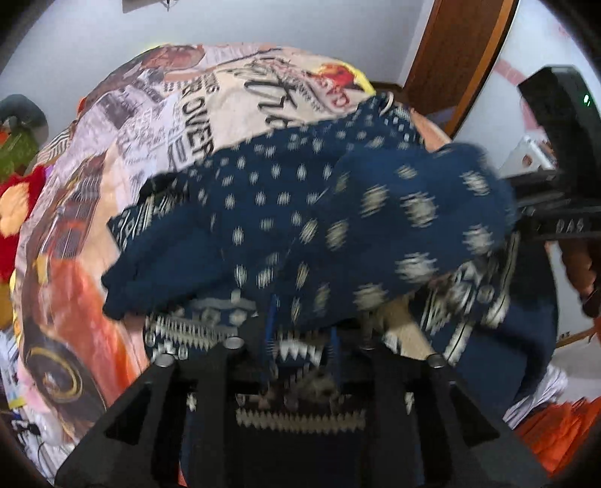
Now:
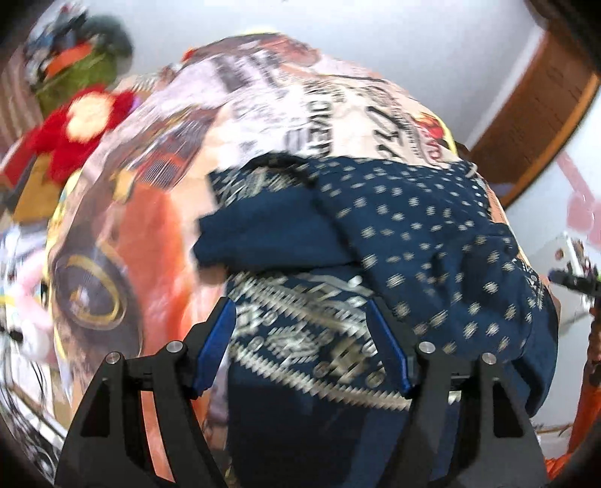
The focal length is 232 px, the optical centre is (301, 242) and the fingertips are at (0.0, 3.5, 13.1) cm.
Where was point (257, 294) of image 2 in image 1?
[167, 332]
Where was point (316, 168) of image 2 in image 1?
[188, 178]
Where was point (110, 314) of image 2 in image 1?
[72, 386]
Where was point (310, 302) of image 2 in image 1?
[207, 329]
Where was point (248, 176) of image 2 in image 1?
[138, 212]
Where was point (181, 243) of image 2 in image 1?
[101, 303]
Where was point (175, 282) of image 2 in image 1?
[108, 340]
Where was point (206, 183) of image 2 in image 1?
[107, 234]
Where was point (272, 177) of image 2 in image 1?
[160, 203]
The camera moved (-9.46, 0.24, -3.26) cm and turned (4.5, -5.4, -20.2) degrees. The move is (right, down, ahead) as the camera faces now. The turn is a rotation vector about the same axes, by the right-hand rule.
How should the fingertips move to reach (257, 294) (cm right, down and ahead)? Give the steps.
Same point in image 1: (167, 332)
Lens distortion: too large to triangulate
Depth ≈ 22.6 cm
Right of the camera ≈ -4.5 cm
Down from the camera ≈ 5.3 cm
From the fingertips = (right, down, depth) - fingertips = (-4.5, 5.3, 22.6) - (0.0, 3.5, 13.1) = (-4.5, 1.8, 9.5) cm
Would the fingertips close on that exact spot? no
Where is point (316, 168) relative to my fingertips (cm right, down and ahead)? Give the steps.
Same point in image 1: (188, 178)
Lens distortion: too large to triangulate
Depth ≈ 28.2 cm
Right of the camera ≈ 1.8 cm
Down from the camera ≈ -9.3 cm
From the fingertips = (right, down, depth) - fingertips = (1.8, -9.3, 28.2) - (0.0, 3.5, 13.1) = (1.8, -12.8, 15.1) cm
Would the fingertips close on that exact spot? no
